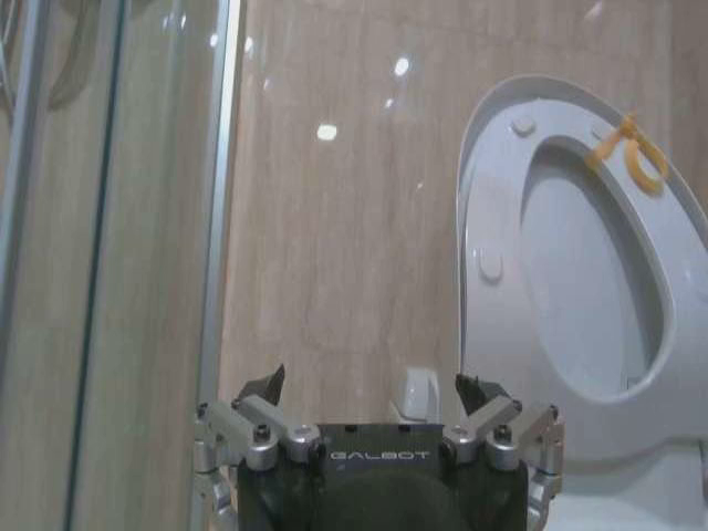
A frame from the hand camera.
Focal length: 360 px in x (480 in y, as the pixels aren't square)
[INFO] depth of the point at <315, 141> (millimetres): 804
[INFO] nearer of the point at <337, 352> and the point at <514, 288>: point at <514, 288>
[INFO] camera-to-point at <205, 279> distance (millimetres): 711
[INFO] camera proximity the point at <194, 141> vs the point at <578, 430>: point at <578, 430>
[INFO] sensor-to-point at <252, 336> distance (millimetres): 751
